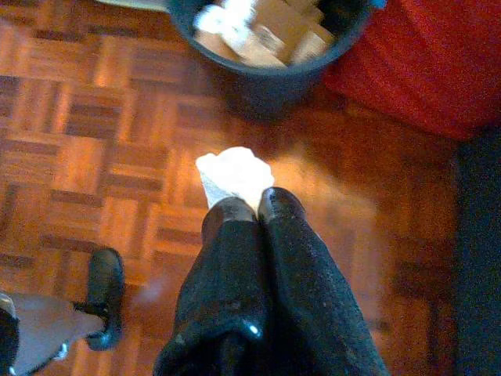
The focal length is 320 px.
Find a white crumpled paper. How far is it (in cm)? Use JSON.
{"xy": [233, 171], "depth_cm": 9.9}
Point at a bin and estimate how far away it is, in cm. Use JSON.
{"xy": [266, 47], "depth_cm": 57.1}
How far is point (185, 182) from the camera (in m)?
0.687
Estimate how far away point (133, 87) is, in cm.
72.8
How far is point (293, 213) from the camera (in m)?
0.080
